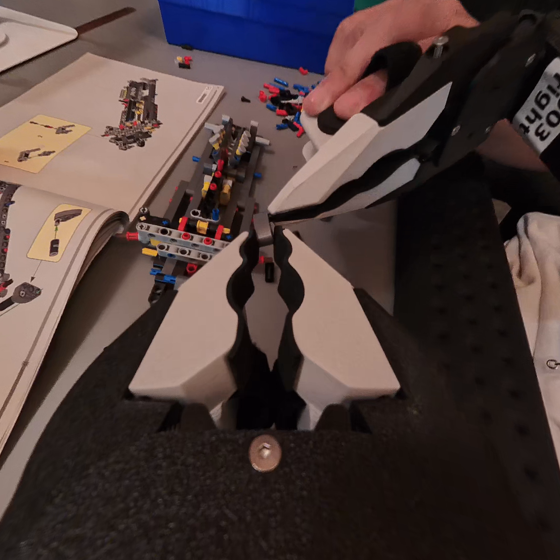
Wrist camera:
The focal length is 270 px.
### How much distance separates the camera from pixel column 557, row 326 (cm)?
23 centimetres

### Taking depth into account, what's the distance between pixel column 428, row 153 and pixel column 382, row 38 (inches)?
3 inches

